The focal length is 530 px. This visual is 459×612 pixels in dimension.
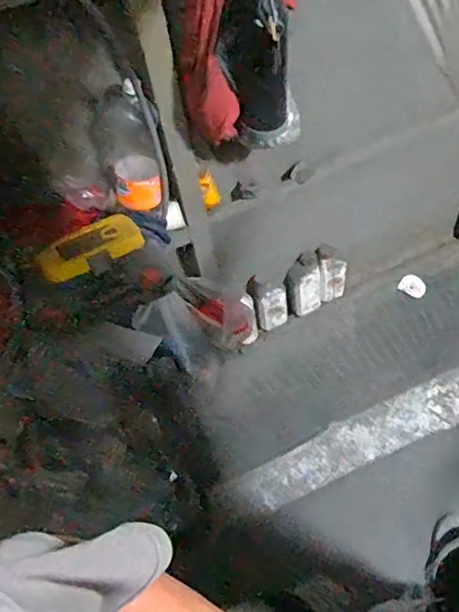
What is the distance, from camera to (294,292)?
1.478 meters

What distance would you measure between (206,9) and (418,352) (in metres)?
1.081

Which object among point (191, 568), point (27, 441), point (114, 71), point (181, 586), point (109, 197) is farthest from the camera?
point (191, 568)

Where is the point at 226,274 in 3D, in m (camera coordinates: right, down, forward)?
(-0.005, -0.081, 1.335)

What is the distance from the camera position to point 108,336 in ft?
3.834

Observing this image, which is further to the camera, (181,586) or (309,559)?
(309,559)

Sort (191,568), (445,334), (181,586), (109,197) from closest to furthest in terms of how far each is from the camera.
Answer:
(181,586) → (109,197) → (191,568) → (445,334)

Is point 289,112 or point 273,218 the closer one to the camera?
point 289,112

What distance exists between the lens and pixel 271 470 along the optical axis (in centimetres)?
135.1

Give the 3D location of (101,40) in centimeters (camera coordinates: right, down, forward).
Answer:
(-20.1, -42.1, 84.6)

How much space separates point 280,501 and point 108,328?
0.609m

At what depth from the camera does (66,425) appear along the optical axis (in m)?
1.199

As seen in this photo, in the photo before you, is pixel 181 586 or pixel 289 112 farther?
pixel 289 112

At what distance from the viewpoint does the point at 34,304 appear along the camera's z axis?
95.4 centimetres

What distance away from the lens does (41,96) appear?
33.67 inches

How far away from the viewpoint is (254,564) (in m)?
1.269

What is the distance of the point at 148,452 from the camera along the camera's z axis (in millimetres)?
1304

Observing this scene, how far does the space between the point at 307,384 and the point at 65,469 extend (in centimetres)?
65.5

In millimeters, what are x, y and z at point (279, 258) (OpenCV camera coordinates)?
(135, -126, 1393)

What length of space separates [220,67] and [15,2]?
11.82 inches

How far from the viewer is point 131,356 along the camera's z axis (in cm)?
122.0

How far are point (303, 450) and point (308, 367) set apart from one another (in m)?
0.239

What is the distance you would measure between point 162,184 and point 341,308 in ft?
2.376
